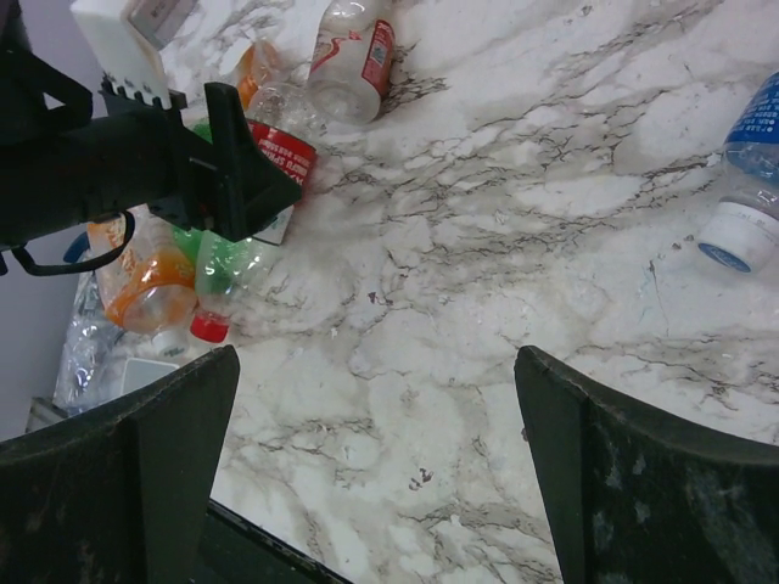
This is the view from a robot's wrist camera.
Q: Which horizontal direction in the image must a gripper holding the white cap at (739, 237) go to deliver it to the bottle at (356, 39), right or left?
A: left
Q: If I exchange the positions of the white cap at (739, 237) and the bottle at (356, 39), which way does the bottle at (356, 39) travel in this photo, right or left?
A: right
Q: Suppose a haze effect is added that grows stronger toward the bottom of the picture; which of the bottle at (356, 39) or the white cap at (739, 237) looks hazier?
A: the white cap
